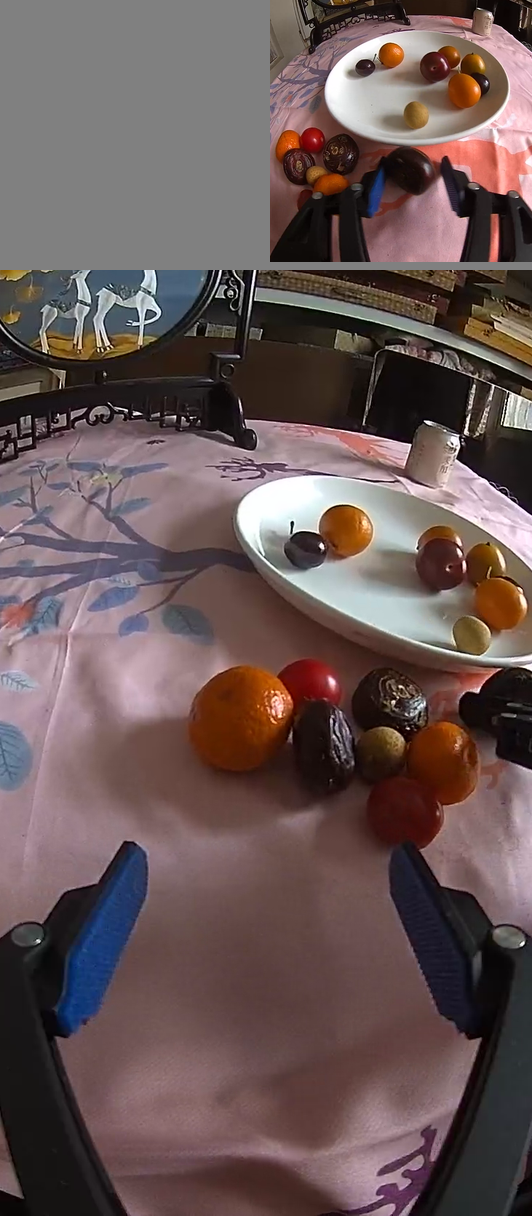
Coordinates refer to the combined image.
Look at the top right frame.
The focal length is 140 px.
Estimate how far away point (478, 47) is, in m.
0.200
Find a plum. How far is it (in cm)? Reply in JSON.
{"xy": [434, 66], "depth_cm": 15.9}
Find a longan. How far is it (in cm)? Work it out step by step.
Pixel: (416, 115)
Edges: (413, 101), (419, 128)
Span in the image = sqrt((419 - 413)^2 + (128 - 101)^2) = 28 px
Real span: about 2.7 cm
Depth = focal length * real span / span in the image = 140 * 2.7 / 28 = 13.5 cm
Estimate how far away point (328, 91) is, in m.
0.145
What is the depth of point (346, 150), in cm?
11.6
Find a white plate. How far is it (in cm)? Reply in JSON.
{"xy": [344, 103], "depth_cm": 15.4}
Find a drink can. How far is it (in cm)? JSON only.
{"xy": [483, 22], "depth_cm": 30.0}
